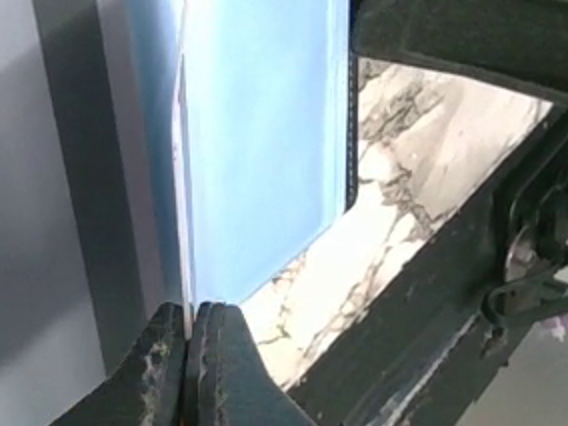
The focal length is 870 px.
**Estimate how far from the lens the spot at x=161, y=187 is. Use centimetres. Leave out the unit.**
17.6

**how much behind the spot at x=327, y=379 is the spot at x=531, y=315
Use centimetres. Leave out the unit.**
8.6

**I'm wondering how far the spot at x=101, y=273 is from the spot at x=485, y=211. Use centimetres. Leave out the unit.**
22.3

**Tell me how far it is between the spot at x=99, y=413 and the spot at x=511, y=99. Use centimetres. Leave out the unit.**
27.9

